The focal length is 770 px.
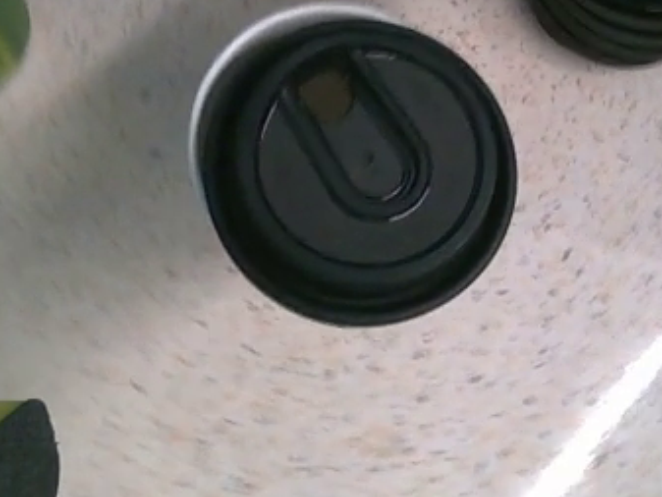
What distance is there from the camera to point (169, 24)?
338mm

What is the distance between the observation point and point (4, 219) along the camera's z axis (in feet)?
1.055

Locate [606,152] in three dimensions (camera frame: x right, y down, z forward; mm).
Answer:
(126, -44, 344)

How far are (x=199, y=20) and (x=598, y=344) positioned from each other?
0.744ft

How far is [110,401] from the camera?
1.033 feet

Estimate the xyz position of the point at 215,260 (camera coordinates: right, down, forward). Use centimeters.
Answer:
(-4.9, 0.4, 32.5)

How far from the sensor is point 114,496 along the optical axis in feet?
1.018

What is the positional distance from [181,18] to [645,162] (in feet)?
0.728

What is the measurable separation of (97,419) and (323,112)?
0.174 meters

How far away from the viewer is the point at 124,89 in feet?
1.092

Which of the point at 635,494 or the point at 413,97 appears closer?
the point at 413,97

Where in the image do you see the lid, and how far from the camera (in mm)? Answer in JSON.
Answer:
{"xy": [354, 169], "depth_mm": 204}

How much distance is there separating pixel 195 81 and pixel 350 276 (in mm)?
169

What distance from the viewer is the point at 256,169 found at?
7.87 inches

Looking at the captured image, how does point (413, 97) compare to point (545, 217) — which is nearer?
point (413, 97)

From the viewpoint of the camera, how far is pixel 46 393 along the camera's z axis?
0.314 meters

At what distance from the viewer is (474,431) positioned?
32.3cm
